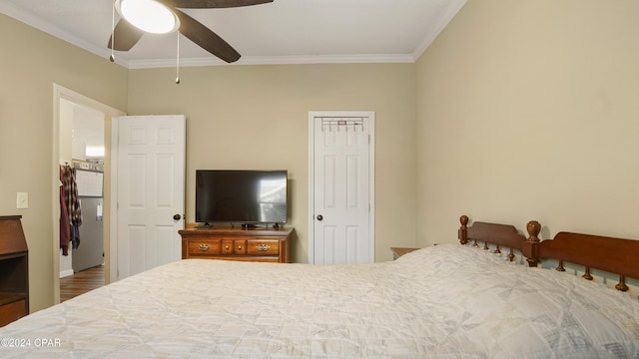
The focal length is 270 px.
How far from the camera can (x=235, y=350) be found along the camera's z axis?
78 cm

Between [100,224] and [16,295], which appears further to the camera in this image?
[100,224]

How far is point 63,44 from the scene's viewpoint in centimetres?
257

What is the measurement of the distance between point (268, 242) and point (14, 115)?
2.37 meters

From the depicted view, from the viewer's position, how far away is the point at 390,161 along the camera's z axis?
3.07 m

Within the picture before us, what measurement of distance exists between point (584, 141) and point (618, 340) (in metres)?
0.79

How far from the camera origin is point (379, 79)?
3086 millimetres

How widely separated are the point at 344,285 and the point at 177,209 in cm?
247

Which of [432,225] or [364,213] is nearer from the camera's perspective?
[432,225]

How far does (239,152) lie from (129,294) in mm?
2132

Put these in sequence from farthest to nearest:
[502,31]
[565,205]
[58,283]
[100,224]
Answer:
[100,224] → [58,283] → [502,31] → [565,205]

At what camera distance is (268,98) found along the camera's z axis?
3146 millimetres

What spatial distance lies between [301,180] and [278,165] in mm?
330

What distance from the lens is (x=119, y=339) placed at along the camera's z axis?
0.83m

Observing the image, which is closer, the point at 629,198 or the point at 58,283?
the point at 629,198

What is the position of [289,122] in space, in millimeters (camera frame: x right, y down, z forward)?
(-358, -675, 3129)

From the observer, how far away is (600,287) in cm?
86

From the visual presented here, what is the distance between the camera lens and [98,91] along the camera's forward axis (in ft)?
9.52

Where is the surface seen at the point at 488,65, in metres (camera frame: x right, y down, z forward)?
(1.11, -0.75, 1.74)

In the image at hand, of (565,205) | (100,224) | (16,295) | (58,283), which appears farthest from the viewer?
(100,224)

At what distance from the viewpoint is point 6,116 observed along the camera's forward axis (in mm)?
2156

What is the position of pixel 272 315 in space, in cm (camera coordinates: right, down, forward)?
(-18, 52, 101)

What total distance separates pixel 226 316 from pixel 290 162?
2.25 metres
